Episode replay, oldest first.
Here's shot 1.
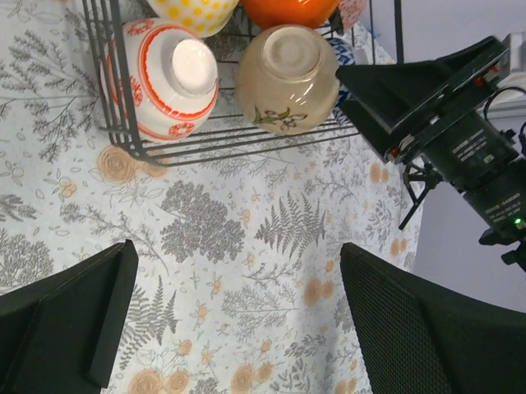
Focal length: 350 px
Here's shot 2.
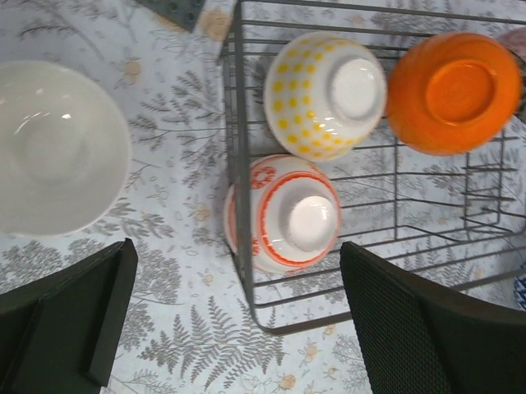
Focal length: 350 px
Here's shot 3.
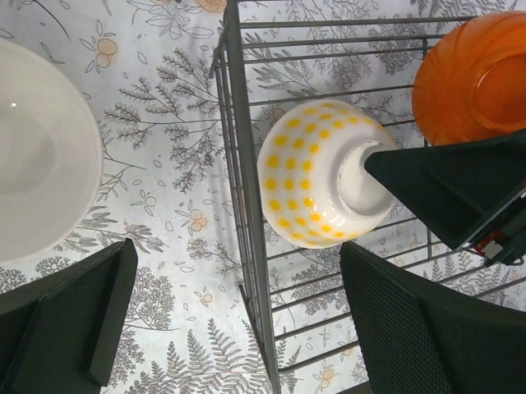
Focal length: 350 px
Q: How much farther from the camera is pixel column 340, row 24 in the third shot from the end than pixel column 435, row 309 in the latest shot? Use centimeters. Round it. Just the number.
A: 34
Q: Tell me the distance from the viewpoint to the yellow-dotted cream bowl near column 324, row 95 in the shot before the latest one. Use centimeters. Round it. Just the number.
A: 29
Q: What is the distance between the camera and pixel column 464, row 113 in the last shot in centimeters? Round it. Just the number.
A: 27
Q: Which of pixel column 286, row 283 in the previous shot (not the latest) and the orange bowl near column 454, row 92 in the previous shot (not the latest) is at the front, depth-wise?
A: orange bowl near column 454, row 92 in the previous shot (not the latest)
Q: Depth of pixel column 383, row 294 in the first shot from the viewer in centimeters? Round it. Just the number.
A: 10
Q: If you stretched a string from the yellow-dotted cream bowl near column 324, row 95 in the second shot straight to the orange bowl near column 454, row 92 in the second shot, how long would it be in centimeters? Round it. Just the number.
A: 11
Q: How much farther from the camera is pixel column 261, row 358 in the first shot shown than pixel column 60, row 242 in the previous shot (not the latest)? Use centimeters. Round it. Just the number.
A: 20
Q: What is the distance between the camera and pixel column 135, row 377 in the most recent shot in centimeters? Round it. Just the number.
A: 28
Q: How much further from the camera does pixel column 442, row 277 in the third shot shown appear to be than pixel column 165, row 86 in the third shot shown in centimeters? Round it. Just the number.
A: 14
